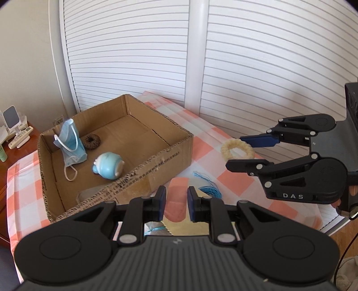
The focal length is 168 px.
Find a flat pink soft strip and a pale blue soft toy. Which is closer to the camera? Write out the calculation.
Flat pink soft strip: pixel (178, 192), depth ≈ 13.9 cm
Pale blue soft toy: pixel (109, 165), depth ≈ 24.9 cm
Comparison: 13.9 < 24.9
Closer: flat pink soft strip
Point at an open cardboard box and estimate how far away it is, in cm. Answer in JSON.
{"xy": [156, 156], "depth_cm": 22.7}
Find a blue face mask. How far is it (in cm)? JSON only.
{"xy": [71, 143], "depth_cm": 29.1}
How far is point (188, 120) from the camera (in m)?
0.436
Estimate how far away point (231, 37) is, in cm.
31.8
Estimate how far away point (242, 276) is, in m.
0.037
